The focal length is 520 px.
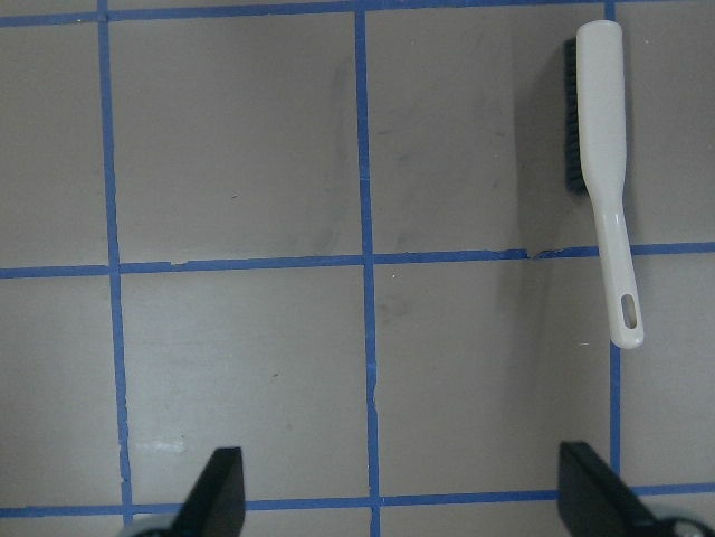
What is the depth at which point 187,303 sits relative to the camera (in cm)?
50.0

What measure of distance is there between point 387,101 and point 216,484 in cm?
42.6

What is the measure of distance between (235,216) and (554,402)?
35.9 cm

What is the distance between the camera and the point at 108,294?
0.499 m

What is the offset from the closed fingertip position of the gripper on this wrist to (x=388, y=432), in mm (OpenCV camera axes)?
(13, 104, 347)

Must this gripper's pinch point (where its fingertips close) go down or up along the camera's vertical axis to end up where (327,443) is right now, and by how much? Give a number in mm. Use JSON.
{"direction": "down", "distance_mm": 115}

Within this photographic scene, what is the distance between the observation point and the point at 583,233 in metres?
0.497

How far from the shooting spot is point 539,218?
1.627 feet

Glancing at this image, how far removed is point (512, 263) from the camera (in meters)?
0.498

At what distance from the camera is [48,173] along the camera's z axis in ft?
1.614

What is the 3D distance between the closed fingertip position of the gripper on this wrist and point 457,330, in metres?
0.351

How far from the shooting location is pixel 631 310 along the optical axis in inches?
16.40

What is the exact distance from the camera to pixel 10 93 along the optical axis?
48.7 cm

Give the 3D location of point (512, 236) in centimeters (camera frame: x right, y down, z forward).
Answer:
(14.2, -2.7, 49.7)

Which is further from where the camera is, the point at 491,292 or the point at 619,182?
the point at 491,292

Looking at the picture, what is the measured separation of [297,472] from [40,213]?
354mm

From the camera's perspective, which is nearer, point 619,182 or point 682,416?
point 619,182

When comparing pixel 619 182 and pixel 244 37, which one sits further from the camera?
pixel 244 37

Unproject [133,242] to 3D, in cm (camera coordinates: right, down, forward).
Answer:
(-22.2, -2.2, 49.6)

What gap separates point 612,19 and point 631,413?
0.379 m

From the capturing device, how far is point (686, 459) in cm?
50.9

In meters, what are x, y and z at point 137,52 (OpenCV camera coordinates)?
(-0.214, -0.201, 0.486)

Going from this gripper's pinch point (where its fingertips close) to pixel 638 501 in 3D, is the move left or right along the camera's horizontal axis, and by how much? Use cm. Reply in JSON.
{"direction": "right", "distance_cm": 5.0}

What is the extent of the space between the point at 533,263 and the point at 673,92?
20.9cm

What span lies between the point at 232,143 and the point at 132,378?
248 millimetres
